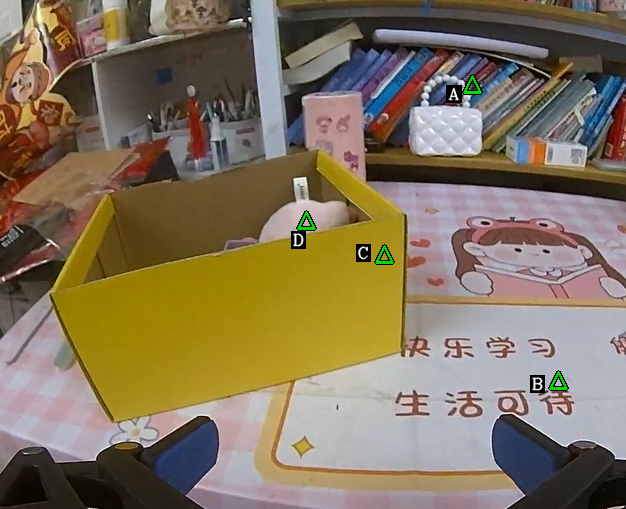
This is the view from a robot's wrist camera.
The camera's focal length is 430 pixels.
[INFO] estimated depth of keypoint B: 28 centimetres
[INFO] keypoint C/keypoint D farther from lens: keypoint D
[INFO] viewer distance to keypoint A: 69 centimetres
